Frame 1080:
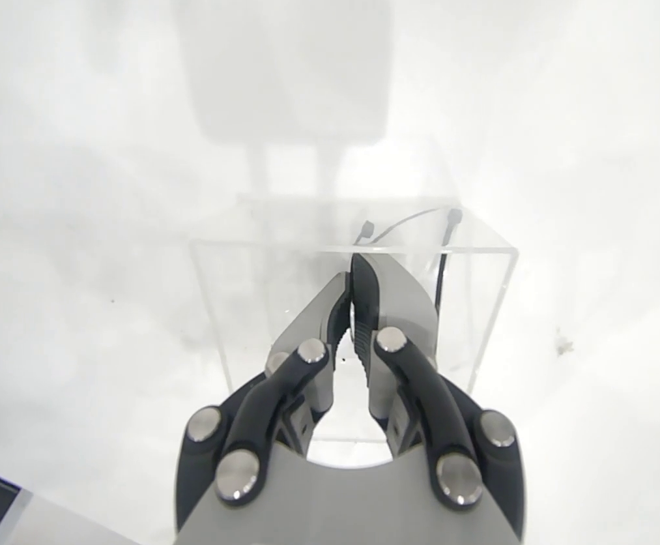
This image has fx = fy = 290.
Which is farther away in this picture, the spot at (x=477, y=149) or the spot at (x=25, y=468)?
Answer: the spot at (x=25, y=468)
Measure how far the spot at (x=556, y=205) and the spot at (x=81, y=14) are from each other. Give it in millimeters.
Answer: approximately 175 mm
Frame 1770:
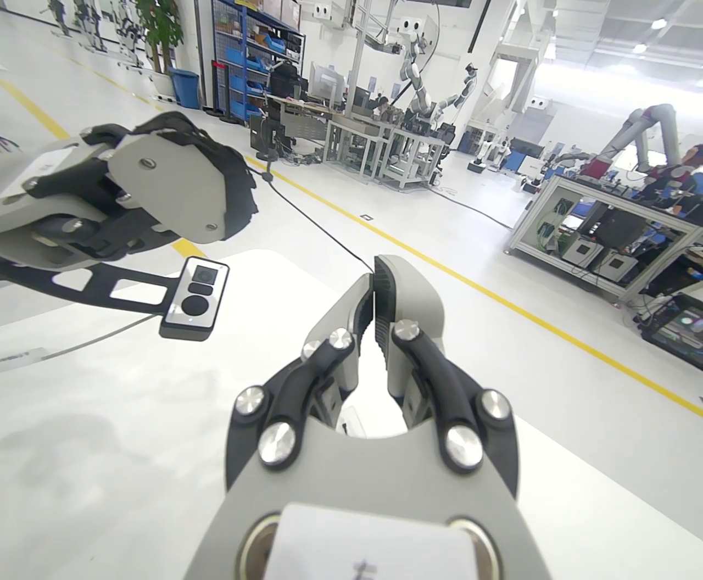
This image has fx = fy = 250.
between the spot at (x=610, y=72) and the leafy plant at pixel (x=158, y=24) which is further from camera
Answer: the spot at (x=610, y=72)
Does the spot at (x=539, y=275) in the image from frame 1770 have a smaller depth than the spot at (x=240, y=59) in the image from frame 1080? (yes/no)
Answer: no
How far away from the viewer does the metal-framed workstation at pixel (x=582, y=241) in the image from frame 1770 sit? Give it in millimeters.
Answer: approximately 2513 mm
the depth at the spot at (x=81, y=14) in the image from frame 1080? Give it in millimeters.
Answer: approximately 95 mm
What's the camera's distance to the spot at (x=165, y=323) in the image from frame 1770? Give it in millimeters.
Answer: approximately 189 mm
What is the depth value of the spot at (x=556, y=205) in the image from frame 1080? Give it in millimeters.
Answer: approximately 108 mm
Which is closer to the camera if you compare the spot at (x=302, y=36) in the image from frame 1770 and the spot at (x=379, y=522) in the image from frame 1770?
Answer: the spot at (x=379, y=522) in the image from frame 1770
